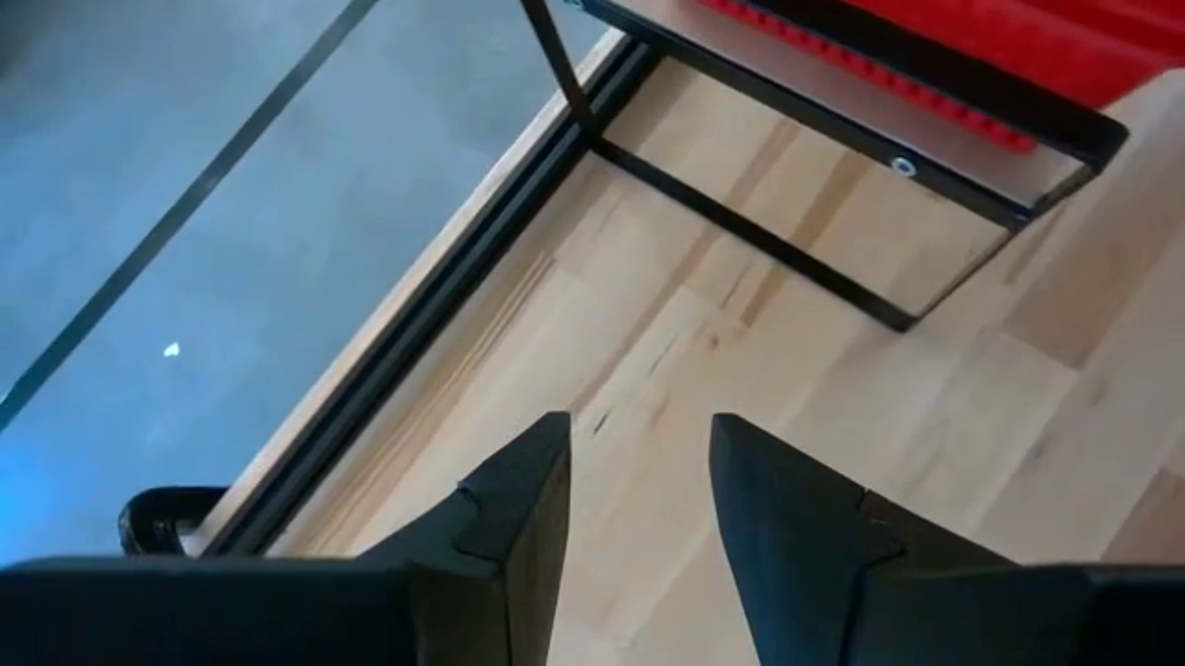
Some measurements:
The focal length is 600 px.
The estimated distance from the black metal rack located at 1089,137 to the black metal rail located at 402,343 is 30 centimeters.
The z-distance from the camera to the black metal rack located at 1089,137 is 13 centimeters.
